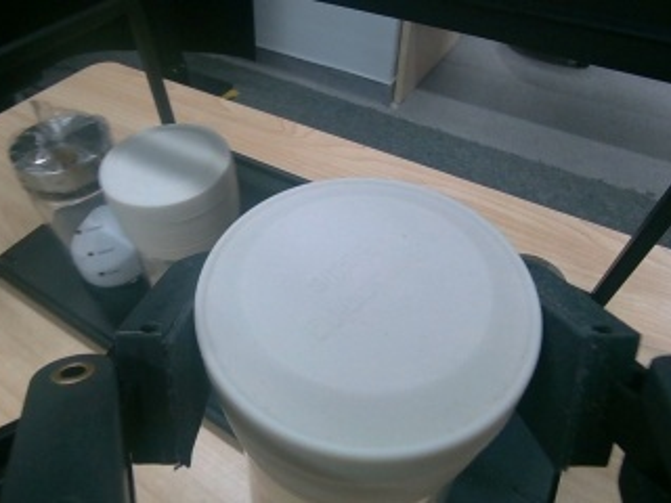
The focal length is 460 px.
When the spot at pixel (290, 68) and the white-lidded jar at (370, 323) are compared by distance to the camera, the closer is the white-lidded jar at (370, 323).
When the spot at pixel (581, 342) and the spot at pixel (9, 70) are compared by distance to the camera, the closer is the spot at pixel (581, 342).
When the spot at pixel (170, 361) and the spot at pixel (590, 252) are compared by distance to the camera, the closer is the spot at pixel (170, 361).
The estimated depth of the spot at pixel (594, 313) from the camera is 3.1 inches.
The picture puts the spot at pixel (191, 315) at a depth of 3.0 inches.
